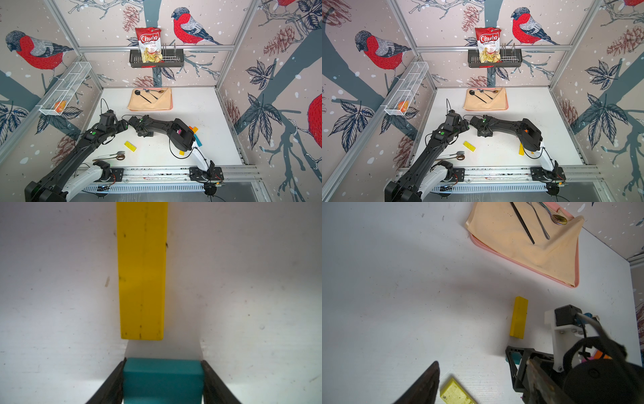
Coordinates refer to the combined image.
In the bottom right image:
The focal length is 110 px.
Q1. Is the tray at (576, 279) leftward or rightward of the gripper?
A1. My answer: right.

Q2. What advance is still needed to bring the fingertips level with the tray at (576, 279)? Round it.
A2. Looks like 30 cm.

